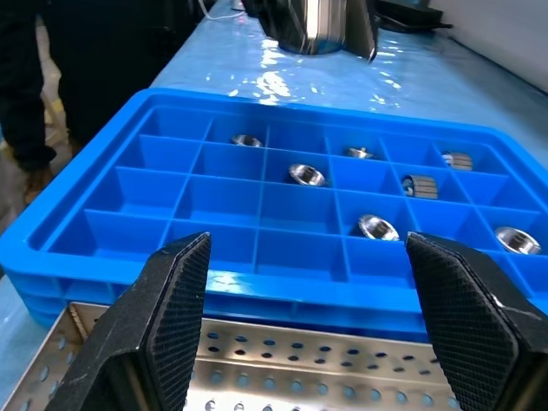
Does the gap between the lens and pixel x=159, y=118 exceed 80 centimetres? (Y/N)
N.
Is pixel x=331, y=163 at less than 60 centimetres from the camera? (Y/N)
Y.
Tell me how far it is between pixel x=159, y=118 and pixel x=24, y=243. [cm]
Approximately 18.6 centimetres.
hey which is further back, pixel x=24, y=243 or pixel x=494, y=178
Pixel x=494, y=178.
